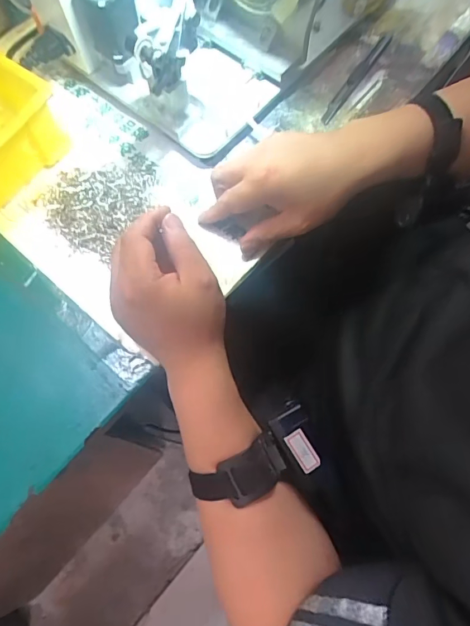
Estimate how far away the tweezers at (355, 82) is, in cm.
49.4
